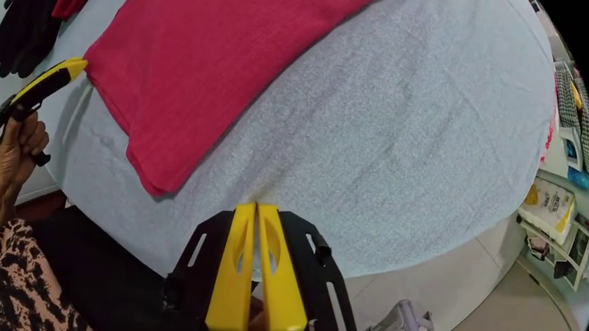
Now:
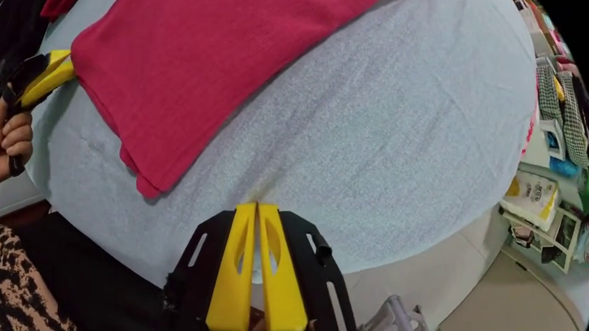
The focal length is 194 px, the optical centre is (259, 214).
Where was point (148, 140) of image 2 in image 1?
[152, 137]
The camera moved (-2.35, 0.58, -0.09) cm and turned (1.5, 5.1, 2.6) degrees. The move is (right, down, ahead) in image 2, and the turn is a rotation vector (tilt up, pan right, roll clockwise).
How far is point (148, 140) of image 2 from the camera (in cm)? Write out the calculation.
In image 1: (152, 137)
Lens distortion: too large to triangulate
Depth by eye ≈ 21.1 cm
